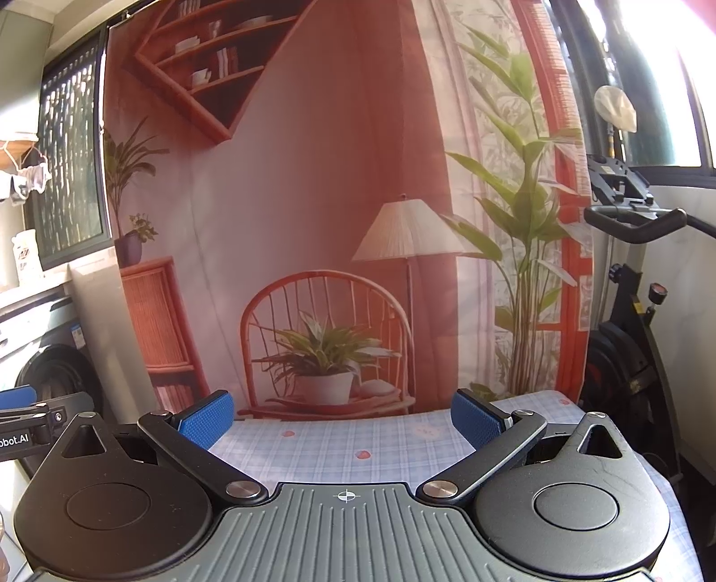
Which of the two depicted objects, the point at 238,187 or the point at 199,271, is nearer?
the point at 238,187

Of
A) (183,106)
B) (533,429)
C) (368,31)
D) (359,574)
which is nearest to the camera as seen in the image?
(359,574)

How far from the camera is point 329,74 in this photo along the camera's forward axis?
596mm

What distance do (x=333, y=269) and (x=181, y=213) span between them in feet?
1.281

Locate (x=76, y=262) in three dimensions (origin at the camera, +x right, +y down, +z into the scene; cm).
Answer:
(-123.9, -23.4, 117.6)

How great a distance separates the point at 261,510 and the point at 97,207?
171.4cm

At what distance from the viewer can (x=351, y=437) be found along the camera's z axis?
2.157 feet

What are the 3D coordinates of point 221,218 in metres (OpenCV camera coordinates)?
(-0.279, -0.215, 0.711)

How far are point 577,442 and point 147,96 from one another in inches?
39.12

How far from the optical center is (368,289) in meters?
0.738

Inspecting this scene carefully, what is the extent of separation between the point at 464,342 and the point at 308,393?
1.338 ft

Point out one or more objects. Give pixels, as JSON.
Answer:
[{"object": "exercise bike", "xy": [636, 314]}]

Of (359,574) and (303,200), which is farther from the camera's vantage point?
(303,200)

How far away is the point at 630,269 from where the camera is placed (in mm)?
629

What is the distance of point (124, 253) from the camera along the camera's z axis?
747 millimetres

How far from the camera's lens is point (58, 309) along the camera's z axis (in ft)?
3.570

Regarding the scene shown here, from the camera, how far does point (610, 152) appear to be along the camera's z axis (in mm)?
919

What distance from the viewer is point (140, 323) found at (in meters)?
0.801
